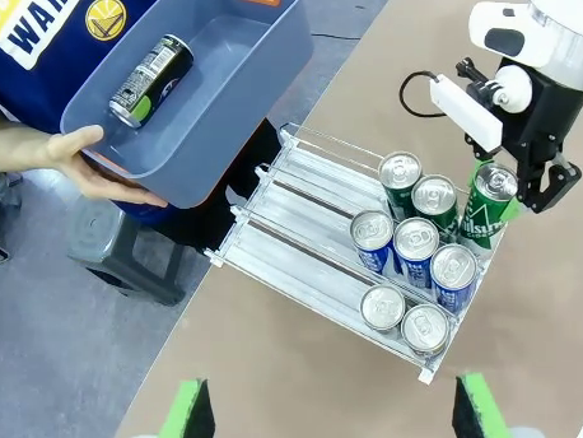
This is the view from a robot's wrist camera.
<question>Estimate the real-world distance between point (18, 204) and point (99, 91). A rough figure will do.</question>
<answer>215 cm</answer>
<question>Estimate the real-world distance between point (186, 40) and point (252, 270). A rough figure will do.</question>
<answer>35 cm</answer>
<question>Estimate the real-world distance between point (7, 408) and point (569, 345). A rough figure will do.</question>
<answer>231 cm</answer>
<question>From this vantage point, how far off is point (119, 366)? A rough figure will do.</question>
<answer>172 cm</answer>
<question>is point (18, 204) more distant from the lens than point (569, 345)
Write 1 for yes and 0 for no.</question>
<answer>1</answer>
